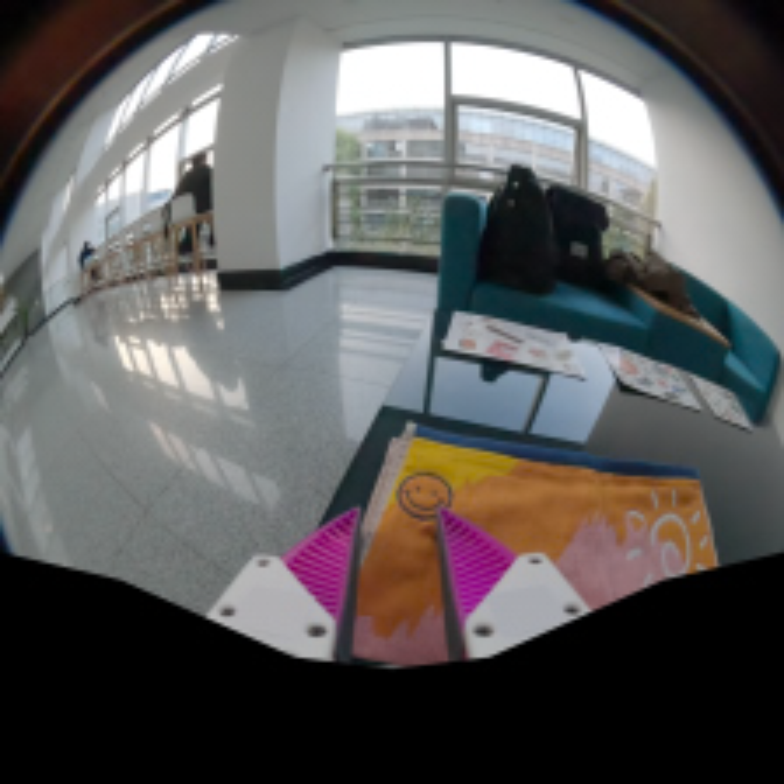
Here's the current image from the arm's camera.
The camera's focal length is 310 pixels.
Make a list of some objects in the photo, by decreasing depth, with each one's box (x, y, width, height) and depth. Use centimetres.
- black backpack: [546, 186, 63, 101]; 94.2 cm
- black backpack: [480, 164, 76, 130]; 73.9 cm
- printed paper sheet: [444, 312, 140, 66]; 46.0 cm
- orange cloth: [354, 438, 364, 227]; 16.6 cm

